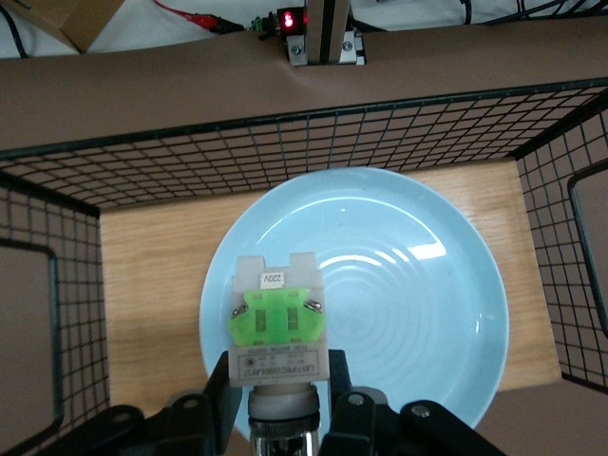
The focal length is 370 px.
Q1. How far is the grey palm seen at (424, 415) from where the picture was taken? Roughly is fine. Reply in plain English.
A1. I can't answer that: there isn't a grey palm in the photo.

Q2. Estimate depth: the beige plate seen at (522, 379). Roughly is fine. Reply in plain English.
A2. This photo doesn't show any beige plate.

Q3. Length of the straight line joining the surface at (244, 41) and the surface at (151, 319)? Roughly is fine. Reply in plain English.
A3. The distance separating the surface at (244, 41) and the surface at (151, 319) is roughly 0.34 m.

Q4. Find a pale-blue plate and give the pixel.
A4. (408, 285)

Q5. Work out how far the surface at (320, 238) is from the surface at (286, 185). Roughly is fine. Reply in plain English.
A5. The vector from the surface at (320, 238) to the surface at (286, 185) has a length of 0.04 m.

